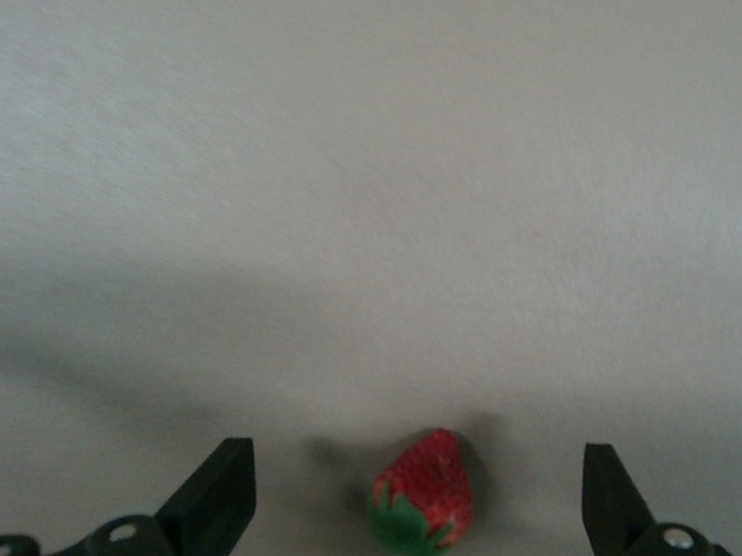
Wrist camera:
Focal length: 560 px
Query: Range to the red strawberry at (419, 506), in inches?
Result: 6.4
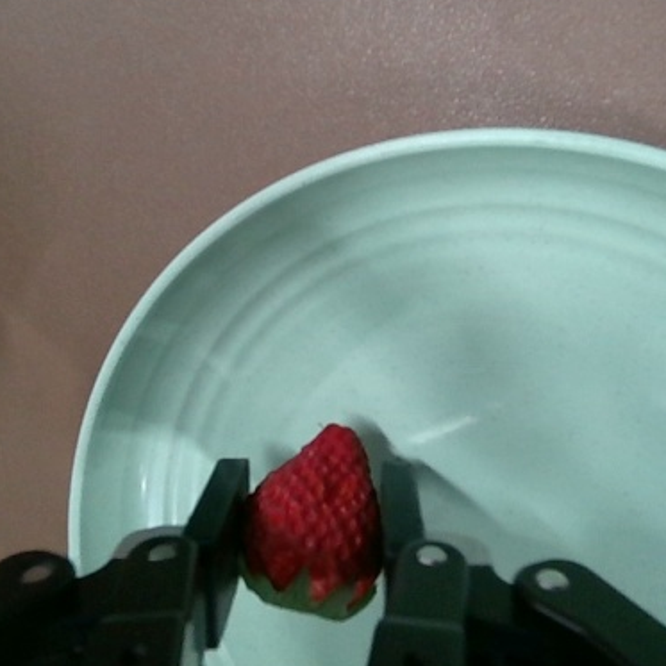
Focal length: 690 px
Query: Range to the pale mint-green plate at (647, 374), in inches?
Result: 5.6
